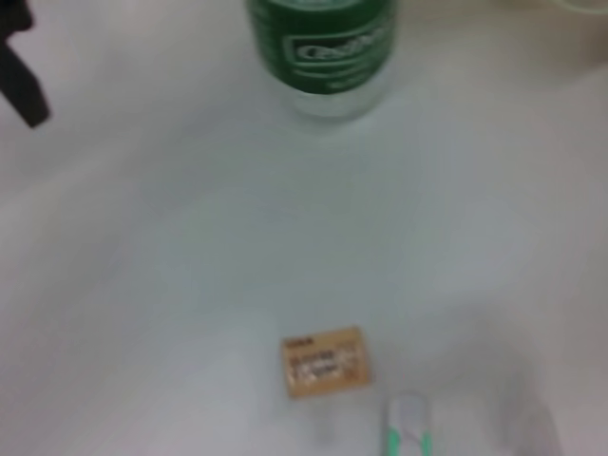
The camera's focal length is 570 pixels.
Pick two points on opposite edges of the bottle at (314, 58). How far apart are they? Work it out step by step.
Physical span: about 5.0 cm
Opposite edges: (262, 58), (389, 58)
Span in the image = 389 - 262 = 127 px
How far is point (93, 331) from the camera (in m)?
0.237
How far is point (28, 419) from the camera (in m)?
0.228
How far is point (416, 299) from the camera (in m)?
0.233
